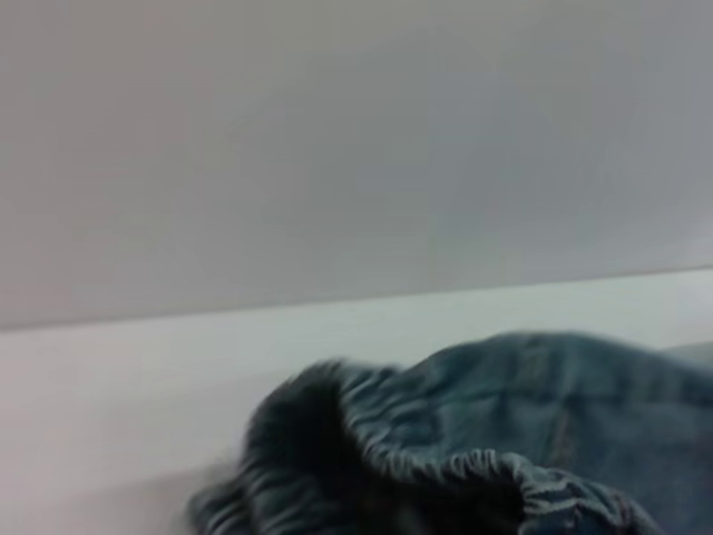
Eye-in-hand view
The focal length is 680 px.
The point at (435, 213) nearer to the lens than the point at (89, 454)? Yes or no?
no
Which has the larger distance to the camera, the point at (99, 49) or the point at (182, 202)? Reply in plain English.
Of the point at (99, 49) and the point at (182, 202), the one sitting further away is the point at (182, 202).
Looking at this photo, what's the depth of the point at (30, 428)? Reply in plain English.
The depth at the point at (30, 428) is 13.8 inches.
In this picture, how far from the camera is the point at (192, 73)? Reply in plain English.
Relative to the camera, the point at (192, 73) sits at a depth of 14.0 inches.
